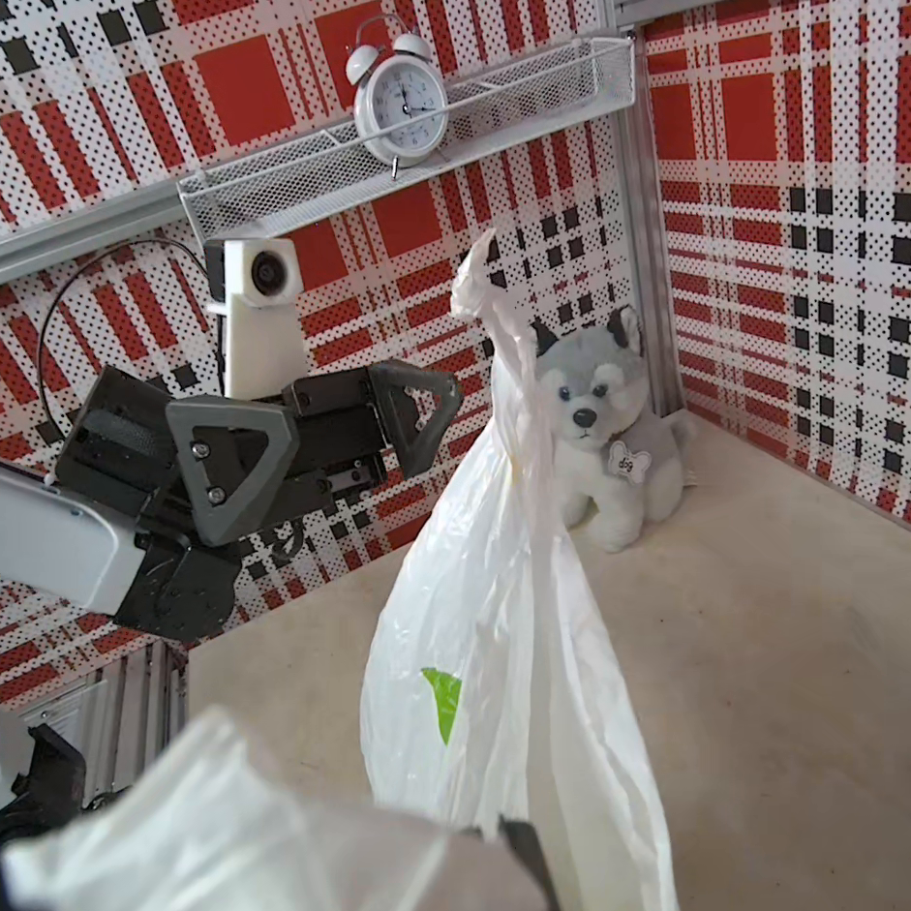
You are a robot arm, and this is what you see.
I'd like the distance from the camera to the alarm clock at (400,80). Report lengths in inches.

22.8in.

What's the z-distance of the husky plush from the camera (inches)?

26.5in.

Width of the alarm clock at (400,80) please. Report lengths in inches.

3.3in.

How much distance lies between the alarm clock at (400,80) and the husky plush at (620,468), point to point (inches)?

15.5in.

